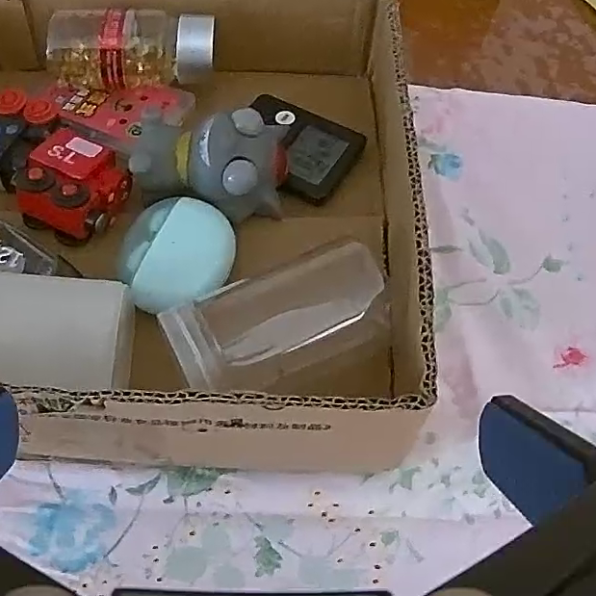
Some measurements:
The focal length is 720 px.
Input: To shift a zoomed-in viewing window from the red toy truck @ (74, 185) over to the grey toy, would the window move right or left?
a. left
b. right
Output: b
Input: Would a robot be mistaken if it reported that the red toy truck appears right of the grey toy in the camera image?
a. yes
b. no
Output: a
